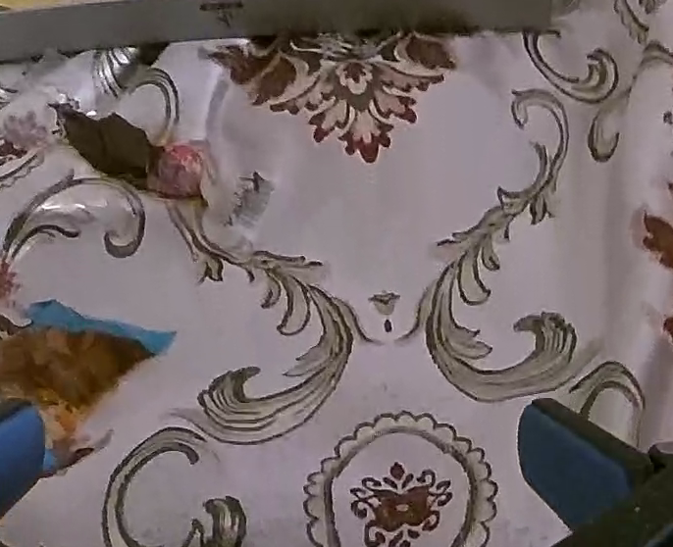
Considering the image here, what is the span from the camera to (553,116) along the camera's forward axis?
1.188ft

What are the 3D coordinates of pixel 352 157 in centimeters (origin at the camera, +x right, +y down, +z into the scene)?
(0.8, -5.7, 35.6)

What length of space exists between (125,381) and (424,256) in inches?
5.65

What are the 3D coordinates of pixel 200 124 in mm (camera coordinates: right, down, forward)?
(-69, -76, 363)

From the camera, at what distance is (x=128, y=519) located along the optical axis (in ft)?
0.701

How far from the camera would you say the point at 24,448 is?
112 millimetres

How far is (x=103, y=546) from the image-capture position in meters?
0.208

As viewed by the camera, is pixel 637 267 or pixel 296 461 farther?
pixel 637 267

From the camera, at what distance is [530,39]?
1.270 feet

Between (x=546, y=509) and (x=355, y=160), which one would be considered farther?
(x=355, y=160)

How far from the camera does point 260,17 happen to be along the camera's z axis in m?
0.380

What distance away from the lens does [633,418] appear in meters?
0.229

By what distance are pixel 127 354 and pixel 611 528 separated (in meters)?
0.252

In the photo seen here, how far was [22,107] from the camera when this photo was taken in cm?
37.5

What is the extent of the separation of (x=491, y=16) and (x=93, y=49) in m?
0.228

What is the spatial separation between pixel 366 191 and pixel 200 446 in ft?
0.509

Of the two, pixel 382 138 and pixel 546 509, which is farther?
pixel 382 138

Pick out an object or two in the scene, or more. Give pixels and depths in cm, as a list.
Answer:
- packet (58,363): 27.7 cm
